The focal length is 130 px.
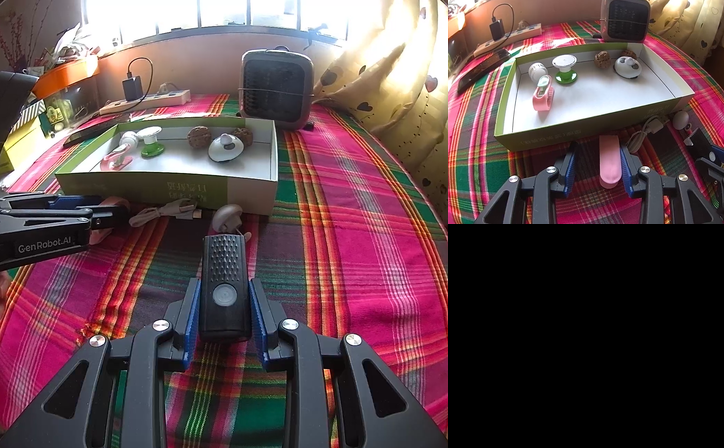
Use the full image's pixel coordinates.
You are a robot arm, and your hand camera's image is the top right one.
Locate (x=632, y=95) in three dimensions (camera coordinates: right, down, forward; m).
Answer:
(0.064, -0.022, 0.170)

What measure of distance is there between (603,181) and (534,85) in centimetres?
15.9

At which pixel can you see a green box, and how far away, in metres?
(547, 137), 0.111 metres

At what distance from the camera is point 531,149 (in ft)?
0.41

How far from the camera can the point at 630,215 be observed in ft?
0.28

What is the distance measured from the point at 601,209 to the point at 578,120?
0.08 meters

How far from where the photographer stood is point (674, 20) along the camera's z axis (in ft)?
1.21

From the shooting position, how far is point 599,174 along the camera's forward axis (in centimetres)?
11.2

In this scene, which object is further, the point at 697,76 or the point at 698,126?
the point at 697,76

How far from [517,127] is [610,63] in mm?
166

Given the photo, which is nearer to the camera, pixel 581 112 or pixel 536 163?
pixel 536 163

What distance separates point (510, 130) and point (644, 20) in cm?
33.2

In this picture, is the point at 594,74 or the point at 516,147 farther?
the point at 594,74

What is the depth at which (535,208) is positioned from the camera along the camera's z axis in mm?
47

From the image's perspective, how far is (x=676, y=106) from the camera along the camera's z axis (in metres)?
0.14

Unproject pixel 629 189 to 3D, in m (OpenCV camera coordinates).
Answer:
(0.026, 0.048, 0.066)

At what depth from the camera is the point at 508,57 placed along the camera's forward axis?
243 mm

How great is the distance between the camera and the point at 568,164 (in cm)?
8.7
